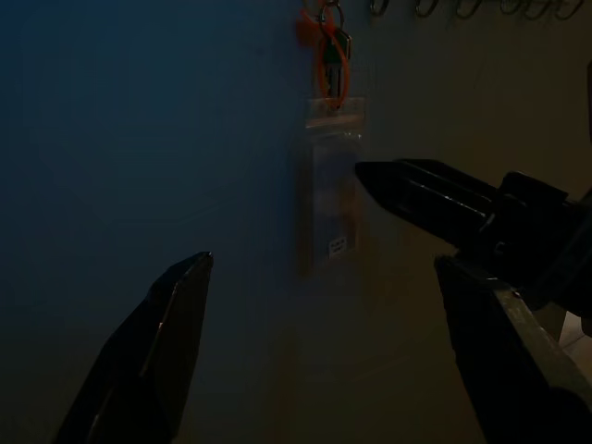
farther from camera: point x=301, y=146 or point x=187, y=110? -> point x=301, y=146
Distance from camera: which is greater, point x=162, y=376 or point x=170, y=175? -> point x=170, y=175
Checking: how far is point x=208, y=160 from my camera right now, in millimetres? -> 240 mm
What's the distance from my viewpoint to point x=327, y=142, in millimetres? -> 274 mm
